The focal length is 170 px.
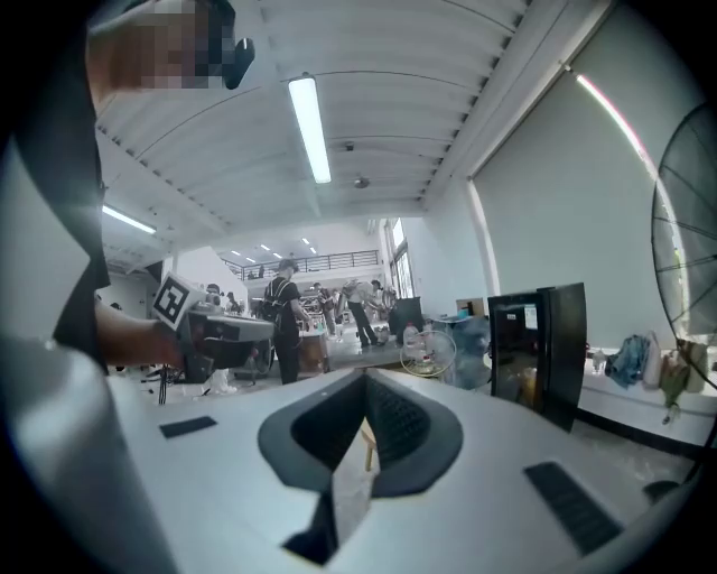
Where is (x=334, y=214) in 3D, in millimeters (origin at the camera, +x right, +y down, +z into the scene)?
(-550, -1252, 2852)

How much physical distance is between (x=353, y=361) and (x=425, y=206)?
3.061m

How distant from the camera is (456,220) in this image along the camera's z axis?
7.105 feet

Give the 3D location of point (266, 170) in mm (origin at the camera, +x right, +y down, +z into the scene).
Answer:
(-1317, -1513, 1800)

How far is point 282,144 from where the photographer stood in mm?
1471

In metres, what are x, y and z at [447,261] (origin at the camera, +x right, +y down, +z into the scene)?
(1.332, -0.375, 2.566)

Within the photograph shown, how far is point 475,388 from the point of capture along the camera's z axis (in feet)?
5.098

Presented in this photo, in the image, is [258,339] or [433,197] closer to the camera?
[258,339]

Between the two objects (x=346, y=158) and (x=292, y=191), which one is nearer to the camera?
(x=346, y=158)

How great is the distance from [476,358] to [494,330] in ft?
3.604

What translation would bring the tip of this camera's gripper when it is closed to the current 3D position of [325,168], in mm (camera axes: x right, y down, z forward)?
(-429, -1323, 1501)

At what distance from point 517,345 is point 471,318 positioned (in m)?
1.111

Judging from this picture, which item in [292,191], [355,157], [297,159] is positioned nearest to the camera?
[297,159]

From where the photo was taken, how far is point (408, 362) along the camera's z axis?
243.5 centimetres

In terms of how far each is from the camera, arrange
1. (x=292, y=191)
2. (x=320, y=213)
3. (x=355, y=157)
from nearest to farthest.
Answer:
1. (x=355, y=157)
2. (x=292, y=191)
3. (x=320, y=213)

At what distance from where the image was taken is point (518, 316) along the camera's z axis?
632 millimetres

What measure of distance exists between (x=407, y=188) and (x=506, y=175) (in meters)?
1.627

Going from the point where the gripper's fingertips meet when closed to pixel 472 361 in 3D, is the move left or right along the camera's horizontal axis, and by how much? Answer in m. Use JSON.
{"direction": "right", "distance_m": 1.191}

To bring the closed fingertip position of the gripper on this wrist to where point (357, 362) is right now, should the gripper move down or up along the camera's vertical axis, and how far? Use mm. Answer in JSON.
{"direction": "down", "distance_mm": 1180}

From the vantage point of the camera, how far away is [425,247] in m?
3.334

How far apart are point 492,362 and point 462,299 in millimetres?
1586

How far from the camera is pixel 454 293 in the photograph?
244.7 centimetres

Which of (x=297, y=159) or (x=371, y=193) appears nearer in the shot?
(x=297, y=159)

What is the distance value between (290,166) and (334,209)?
1.118 metres

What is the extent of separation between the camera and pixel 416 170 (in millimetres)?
2212

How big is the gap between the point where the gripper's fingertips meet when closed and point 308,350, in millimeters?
2543

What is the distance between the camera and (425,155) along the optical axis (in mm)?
1894
